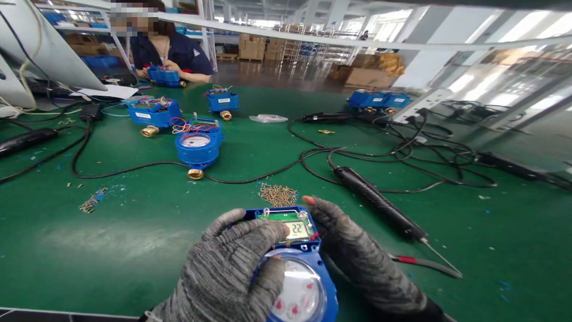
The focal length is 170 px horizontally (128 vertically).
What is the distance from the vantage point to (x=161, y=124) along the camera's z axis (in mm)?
429

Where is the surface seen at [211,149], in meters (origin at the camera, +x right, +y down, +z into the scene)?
(-0.162, -0.035, 0.334)

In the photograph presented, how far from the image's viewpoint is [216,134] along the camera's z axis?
1.183 ft

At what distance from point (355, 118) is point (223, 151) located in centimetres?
60.0

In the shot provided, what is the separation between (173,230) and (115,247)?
0.284 feet

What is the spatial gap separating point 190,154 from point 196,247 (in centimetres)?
23.5

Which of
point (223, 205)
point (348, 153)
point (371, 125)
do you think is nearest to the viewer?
point (223, 205)

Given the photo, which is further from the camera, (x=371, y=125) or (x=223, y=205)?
(x=371, y=125)

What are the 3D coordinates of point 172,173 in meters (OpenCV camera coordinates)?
(-0.272, 0.040, 0.355)

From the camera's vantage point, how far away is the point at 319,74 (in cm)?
804.8

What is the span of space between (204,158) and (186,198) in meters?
0.117

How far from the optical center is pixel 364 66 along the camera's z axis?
16.294 feet

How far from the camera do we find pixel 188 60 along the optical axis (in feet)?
2.932

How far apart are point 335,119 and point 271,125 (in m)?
0.287

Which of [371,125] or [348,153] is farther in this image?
[371,125]

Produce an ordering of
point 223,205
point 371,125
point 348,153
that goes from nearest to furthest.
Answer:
point 223,205, point 348,153, point 371,125

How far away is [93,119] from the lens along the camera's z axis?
1.503 feet

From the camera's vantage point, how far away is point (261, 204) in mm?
341

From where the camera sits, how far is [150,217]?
0.892ft

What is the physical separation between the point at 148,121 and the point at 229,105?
0.275 m

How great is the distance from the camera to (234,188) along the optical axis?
1.176 ft

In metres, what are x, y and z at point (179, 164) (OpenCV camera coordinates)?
(-0.271, 0.012, 0.378)
